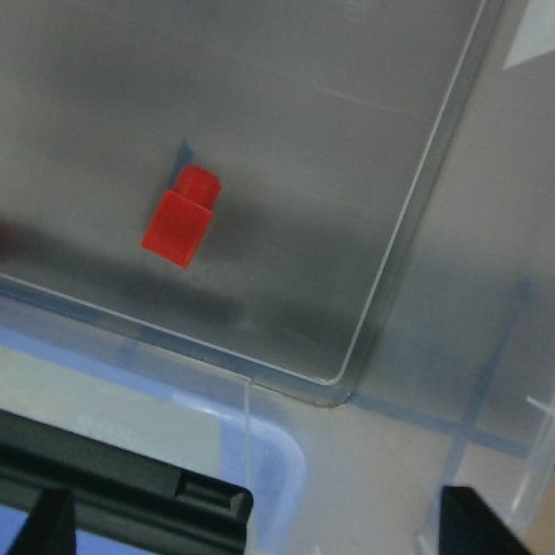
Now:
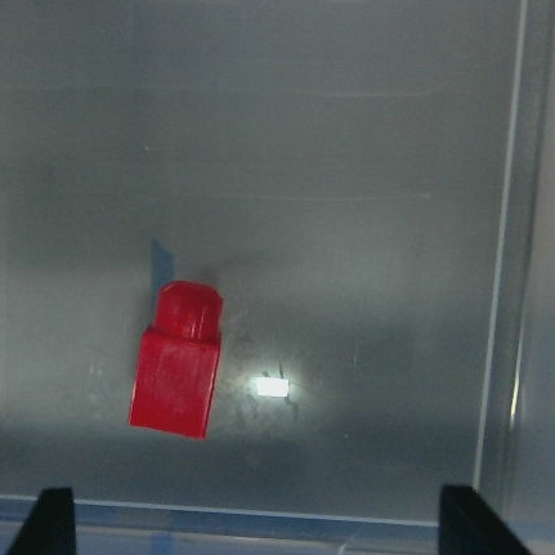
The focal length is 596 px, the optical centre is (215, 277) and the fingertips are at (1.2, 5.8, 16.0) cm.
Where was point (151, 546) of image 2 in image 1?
[123, 343]
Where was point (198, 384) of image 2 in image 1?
[193, 233]
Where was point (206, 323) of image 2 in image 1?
[208, 197]
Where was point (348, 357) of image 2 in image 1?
[289, 252]
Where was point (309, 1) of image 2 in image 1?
[329, 14]
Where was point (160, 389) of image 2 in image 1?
[167, 228]
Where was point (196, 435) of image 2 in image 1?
[181, 265]
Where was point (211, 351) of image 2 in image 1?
[207, 215]
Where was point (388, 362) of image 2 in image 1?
[314, 263]
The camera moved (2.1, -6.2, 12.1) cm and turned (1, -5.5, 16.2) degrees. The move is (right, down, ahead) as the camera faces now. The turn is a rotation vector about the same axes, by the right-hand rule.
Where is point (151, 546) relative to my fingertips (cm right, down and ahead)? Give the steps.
Match in image 1: (123, 343)
Lens distortion: small
With the camera's turn undone = (123, 343) rotated by (-1, 5.5, -16.2) degrees = (203, 368)
Disparity in y = 368 - 546 = -178 px
Pixels from centre = 368 - 277 = 91 px
Depth = (focal length × move down - pixels from centre × move ahead) / disparity = (596 × (-6.2) - 91 × 12.1) / (-178) = (-3695.2 - 1101.1) / (-178) = -4796.3 / (-178) = 26.9 cm
Right of the camera = (x - centre x) × depth / focal length = (151 - 215) × 26.9 / 596 = -2.9 cm
Down from the camera = (y - centre y) × depth / focal length = (546 - 277) × 26.9 / 596 = 12.1 cm
From the fingertips = (right, down, depth) - fingertips = (-2.9, 12.1, 26.9) - (1.2, 5.8, 16.0) = (-4.1, 6.3, 10.9) cm
Between the fingers? no
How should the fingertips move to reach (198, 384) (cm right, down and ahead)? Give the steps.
Match in image 1: (193, 233)
Lens distortion: small
With the camera's turn undone = (193, 233) rotated by (-1, 5.5, -16.2) degrees = (240, 243)
Disparity in y = 243 - 384 = -141 px
Pixels from centre = 243 - 277 = -34 px
Depth = (focal length × move down - pixels from centre × move ahead) / disparity = (596 × (-6.2) - (-34) × 12.1) / (-141) = (-3695.2 - (-411.4)) / (-141) = -3283.8 / (-141) = 23.3 cm
Right of the camera = (x - centre x) × depth / focal length = (198 - 215) × 23.3 / 596 = -0.7 cm
Down from the camera = (y - centre y) × depth / focal length = (384 - 277) × 23.3 / 596 = 4.2 cm
From the fingertips = (right, down, depth) - fingertips = (-0.7, 4.2, 23.3) - (1.2, 5.8, 16.0) = (-1.9, -1.6, 7.3) cm
Between the fingers? no
